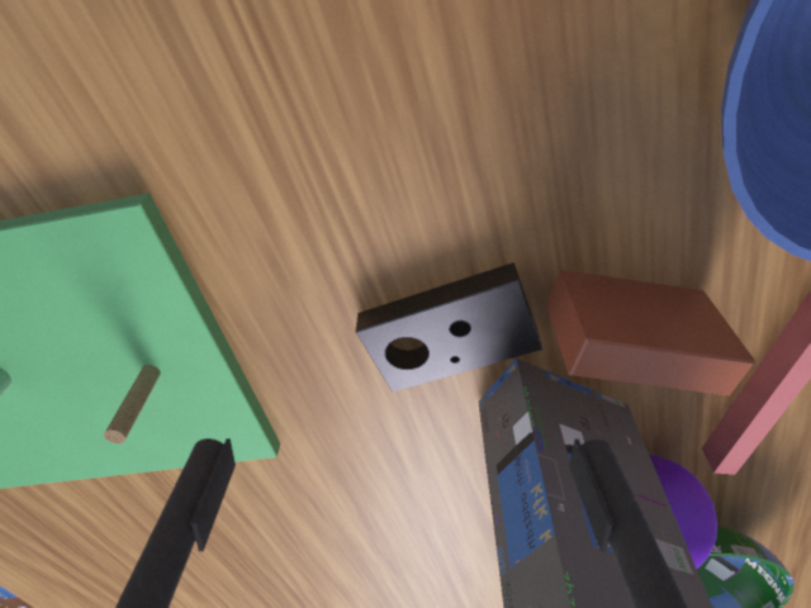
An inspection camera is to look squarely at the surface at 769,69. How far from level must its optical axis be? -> 55 degrees.
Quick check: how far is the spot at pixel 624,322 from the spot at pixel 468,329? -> 0.06 m.
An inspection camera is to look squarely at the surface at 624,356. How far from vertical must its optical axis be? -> 0 degrees.
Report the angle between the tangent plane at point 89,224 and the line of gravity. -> 90 degrees.
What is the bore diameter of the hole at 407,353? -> 0.02 m.
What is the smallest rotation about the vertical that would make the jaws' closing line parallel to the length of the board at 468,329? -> 23 degrees.
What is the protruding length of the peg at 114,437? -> 0.04 m.
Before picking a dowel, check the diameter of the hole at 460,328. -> 0.01 m.
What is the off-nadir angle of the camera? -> 37 degrees.
